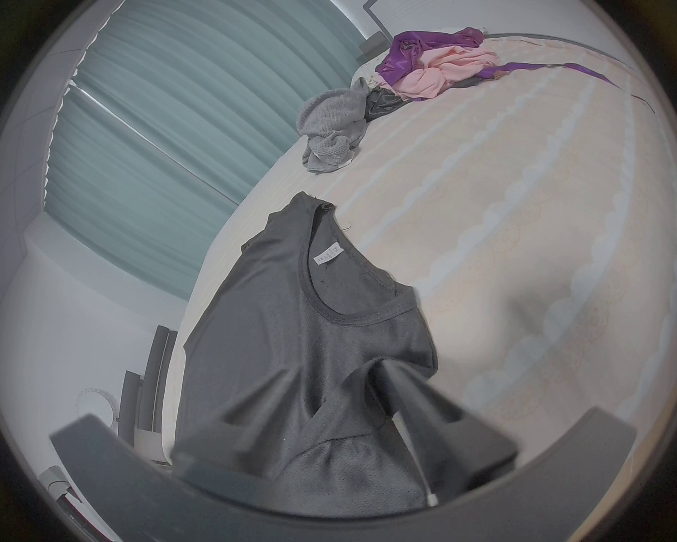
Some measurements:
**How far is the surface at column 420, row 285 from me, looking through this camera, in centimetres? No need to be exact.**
13 centimetres

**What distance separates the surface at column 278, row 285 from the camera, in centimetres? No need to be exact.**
24 centimetres

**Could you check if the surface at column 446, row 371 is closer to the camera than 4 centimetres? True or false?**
false

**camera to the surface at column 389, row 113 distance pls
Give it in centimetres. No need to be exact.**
31 centimetres

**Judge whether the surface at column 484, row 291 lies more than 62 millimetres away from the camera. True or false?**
true

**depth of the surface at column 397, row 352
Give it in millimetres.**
111 millimetres

